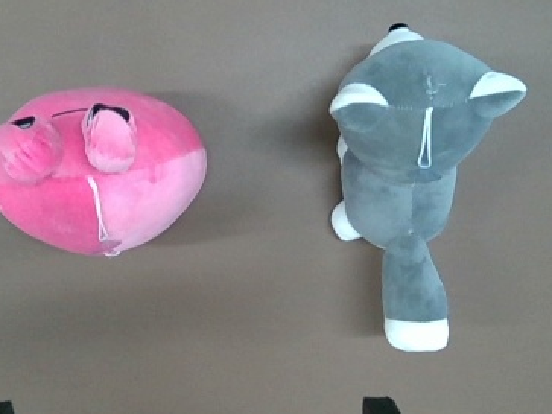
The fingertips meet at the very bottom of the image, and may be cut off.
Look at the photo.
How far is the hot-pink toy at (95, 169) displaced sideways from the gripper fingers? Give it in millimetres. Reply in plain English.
The left-right offset of the hot-pink toy at (95, 169) with respect to the end effector is 85 mm to the left.
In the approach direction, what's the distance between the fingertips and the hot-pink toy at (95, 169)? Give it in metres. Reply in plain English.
The forward distance from the fingertips along the tool axis to the hot-pink toy at (95, 169) is 0.279 m.
